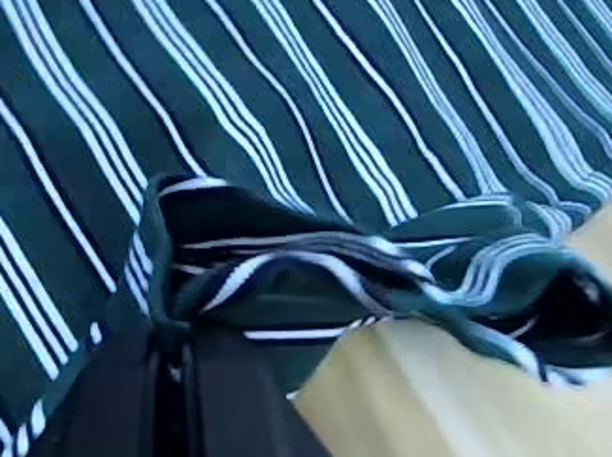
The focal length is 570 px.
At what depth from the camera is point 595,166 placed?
220mm

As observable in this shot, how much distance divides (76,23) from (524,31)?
164 mm

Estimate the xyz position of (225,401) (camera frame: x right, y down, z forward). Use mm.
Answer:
(-10, 21, 69)

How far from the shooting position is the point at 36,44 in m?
0.15

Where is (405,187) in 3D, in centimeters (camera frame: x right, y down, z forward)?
(2.9, -1.2, 18.1)

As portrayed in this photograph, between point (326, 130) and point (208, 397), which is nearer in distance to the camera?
point (208, 397)

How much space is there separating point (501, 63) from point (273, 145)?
101 mm

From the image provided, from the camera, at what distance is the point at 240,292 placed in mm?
98

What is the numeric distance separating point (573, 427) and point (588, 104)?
0.12 meters

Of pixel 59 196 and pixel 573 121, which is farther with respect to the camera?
pixel 573 121

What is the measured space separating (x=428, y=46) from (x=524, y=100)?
3.9 centimetres

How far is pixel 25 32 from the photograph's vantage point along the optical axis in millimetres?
148

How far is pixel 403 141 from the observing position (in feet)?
0.62

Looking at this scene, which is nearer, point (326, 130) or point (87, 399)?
point (87, 399)

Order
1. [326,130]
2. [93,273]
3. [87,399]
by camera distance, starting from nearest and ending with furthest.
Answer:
[87,399] → [93,273] → [326,130]

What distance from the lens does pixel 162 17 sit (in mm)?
171

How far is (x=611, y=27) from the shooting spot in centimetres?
25.8

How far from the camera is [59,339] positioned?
122 mm

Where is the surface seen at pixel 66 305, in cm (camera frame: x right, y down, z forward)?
(-5.5, 1.8, 12.5)

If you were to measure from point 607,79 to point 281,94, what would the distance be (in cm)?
13.5

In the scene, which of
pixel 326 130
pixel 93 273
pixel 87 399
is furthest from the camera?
pixel 326 130

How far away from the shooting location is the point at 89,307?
127 millimetres

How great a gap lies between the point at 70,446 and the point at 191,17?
146 mm
